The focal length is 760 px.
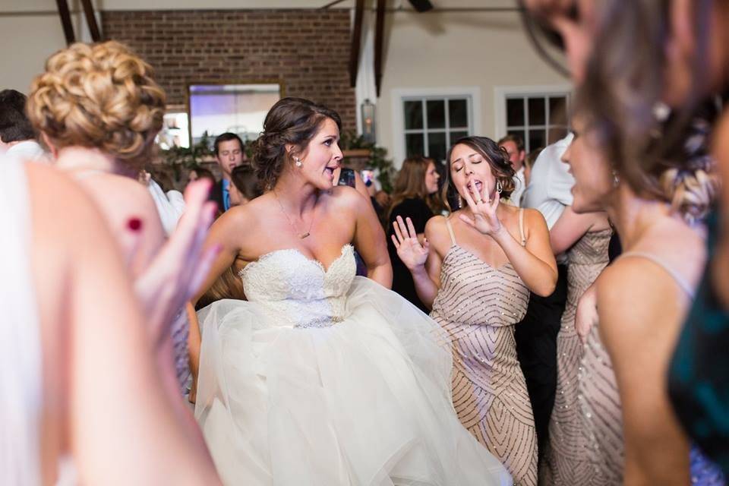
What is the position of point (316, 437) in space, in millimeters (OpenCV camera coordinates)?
(-143, 578, 2268)

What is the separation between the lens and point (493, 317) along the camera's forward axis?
288 cm

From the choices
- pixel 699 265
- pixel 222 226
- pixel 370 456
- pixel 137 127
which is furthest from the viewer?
pixel 222 226

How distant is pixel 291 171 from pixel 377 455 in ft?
3.67

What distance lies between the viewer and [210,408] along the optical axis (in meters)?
2.37

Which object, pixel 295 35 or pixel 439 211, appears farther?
pixel 295 35

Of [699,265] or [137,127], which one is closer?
[699,265]

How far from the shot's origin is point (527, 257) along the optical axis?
2697 millimetres

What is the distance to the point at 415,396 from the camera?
2480mm

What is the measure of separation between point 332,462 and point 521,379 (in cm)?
101

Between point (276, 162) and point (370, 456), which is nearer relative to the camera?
point (370, 456)

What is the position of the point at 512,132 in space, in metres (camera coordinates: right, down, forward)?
(1.92, -1.43, 9.92)

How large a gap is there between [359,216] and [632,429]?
1945mm

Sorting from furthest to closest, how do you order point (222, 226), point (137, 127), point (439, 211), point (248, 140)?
point (248, 140) > point (439, 211) > point (222, 226) > point (137, 127)

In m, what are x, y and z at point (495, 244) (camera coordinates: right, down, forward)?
(0.51, 0.00, 2.99)

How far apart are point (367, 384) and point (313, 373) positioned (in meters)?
0.18

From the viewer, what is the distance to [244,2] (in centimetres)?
941

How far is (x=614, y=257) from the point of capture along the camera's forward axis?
298 cm

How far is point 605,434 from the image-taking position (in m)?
1.49

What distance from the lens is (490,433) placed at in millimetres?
2914

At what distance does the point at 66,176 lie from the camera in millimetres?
856

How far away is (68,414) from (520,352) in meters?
2.80

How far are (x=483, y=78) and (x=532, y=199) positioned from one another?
21.3 ft
